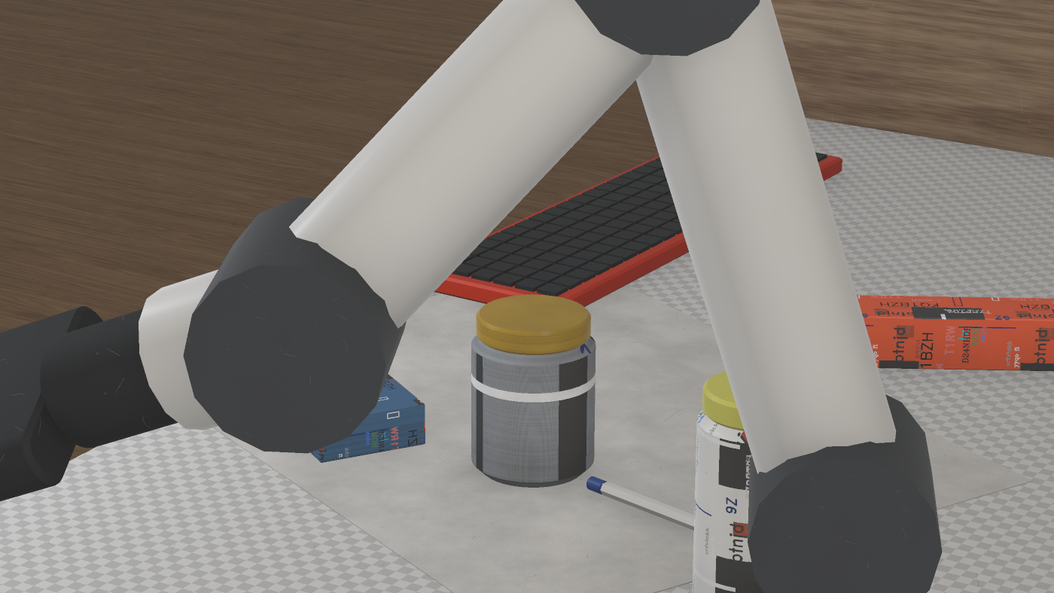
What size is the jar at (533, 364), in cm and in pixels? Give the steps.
True span ≈ 11.8 cm
Edge pixels: (533, 295), (533, 487)
Apparent span = 487 − 295 = 192 px
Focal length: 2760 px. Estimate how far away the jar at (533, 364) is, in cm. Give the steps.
Distance = focal length × true span ÷ apparent span = 2760 × 11.8 ÷ 192 = 169.6 cm
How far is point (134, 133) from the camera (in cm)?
527.1
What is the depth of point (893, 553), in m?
1.34
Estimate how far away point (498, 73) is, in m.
1.27
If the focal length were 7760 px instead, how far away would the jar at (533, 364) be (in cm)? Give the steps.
Distance = focal length × true span ÷ apparent span = 7760 × 11.8 ÷ 192 = 476.9 cm
